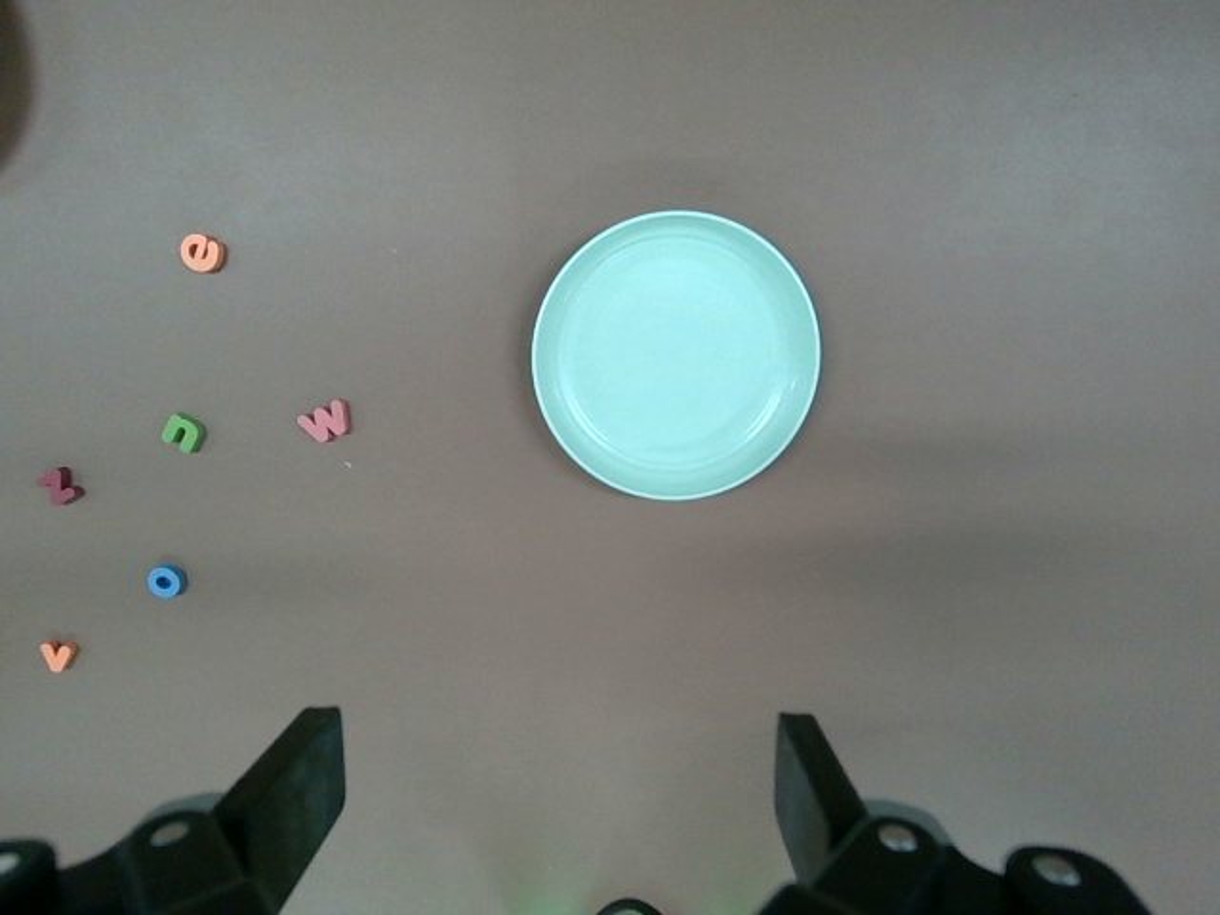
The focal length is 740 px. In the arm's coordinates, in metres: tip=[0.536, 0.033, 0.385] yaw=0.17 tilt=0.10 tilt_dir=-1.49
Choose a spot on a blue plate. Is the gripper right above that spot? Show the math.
Blue plate: pixel (675, 334)
Going straight down, the gripper lands at: (598, 430)
Gap right in the picture ~ 0.056 m
Gap up in the picture ~ 0.068 m
Picture right, in the arm's axes = (cos(yaw), sin(yaw)) = (cos(0.17), sin(0.17)) = (0.986, 0.169)
Picture up, in the arm's axes = (-sin(yaw), cos(yaw)) = (-0.169, 0.986)
Move = gap right * picture right + gap up * picture up = 0.056 * (0.986, 0.169) + 0.068 * (-0.169, 0.986) = (0.044, 0.077) m
Target = tip + move = (0.536, 0.033) + (0.044, 0.077) = (0.580, 0.110) m
Distance to move = sqrt(0.044**2 + 0.077**2) = 0.089 m
Lined up (within 0.02 m)? 0.089 >= 0.02, so no
